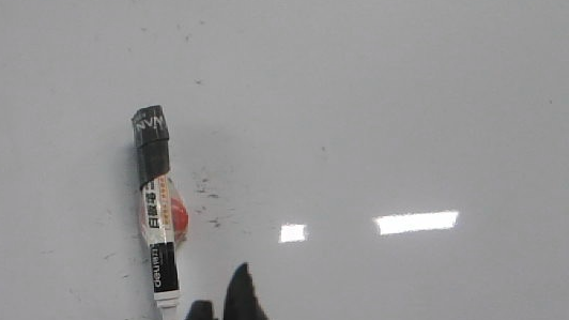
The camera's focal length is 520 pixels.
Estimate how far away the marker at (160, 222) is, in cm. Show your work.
True span: about 1.9 cm
Edges: (141, 224), (172, 222)
Span in the image = sqrt((172 - 141)^2 + (224 - 222)^2) = 31 px
Distance = focal length * true span / span in the image = 520 * 1.9 / 31 = 31.9 cm
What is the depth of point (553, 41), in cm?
33.2
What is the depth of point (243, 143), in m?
0.336
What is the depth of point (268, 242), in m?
0.328
